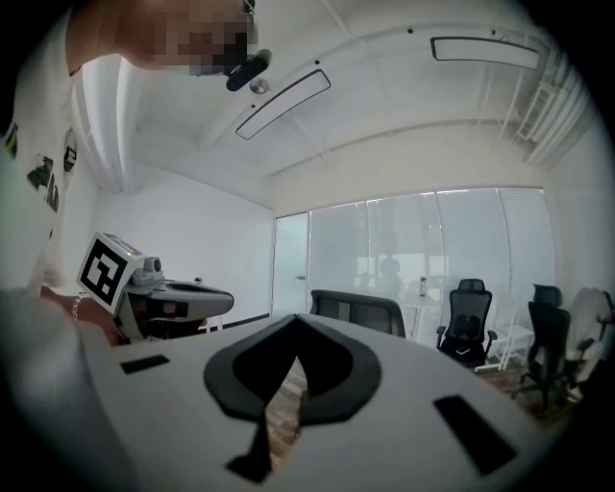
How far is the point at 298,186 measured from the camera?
3.104 m

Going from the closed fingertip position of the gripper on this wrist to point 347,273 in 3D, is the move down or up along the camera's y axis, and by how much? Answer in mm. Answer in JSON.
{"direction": "down", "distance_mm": 410}

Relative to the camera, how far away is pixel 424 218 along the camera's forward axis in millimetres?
1713

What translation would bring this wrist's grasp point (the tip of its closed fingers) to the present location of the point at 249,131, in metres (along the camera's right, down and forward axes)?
(-0.649, -1.418, 1.311)

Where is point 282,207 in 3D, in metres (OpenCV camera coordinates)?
(-0.518, -0.887, 3.314)

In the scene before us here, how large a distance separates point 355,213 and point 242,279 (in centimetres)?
240.3

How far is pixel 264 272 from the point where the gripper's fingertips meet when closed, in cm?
318.3

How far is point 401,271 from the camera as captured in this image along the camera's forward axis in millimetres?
1824

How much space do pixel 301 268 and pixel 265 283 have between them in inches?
36.96

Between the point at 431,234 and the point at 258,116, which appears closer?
the point at 258,116

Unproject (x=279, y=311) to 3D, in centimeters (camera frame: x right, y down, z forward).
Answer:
(-55.5, 148.5, 303.3)

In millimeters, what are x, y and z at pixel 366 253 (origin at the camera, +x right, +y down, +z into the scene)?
(972, 128, 2156)

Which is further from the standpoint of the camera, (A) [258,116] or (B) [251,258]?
(B) [251,258]

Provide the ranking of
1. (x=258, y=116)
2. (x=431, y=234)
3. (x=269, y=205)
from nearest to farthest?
(x=258, y=116), (x=431, y=234), (x=269, y=205)

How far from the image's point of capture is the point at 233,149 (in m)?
2.261

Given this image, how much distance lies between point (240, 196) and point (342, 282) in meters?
2.598

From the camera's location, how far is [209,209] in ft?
7.325

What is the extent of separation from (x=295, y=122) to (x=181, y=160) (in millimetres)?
1981

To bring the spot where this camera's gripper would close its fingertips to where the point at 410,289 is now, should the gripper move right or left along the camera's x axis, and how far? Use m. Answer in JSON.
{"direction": "right", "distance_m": 1.489}

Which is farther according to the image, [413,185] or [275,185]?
[275,185]

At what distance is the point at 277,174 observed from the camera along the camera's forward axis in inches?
137.01

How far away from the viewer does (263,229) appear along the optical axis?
3170 mm

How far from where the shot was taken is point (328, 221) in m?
2.614

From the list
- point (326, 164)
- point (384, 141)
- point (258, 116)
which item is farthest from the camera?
point (326, 164)

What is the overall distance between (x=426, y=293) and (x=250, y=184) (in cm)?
376.6

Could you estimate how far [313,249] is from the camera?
2715 millimetres

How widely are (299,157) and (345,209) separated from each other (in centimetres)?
137.5
